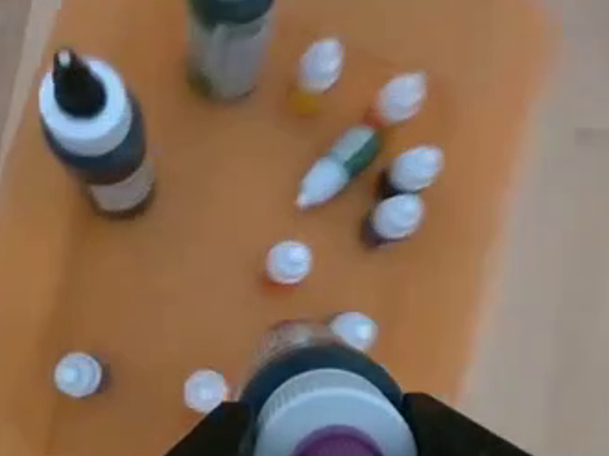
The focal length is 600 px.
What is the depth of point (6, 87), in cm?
27.3
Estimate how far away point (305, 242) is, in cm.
28.5
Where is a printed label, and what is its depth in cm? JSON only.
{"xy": [117, 198], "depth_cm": 23.4}
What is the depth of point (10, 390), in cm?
26.3
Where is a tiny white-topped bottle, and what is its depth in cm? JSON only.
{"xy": [80, 373], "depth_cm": 22.6}
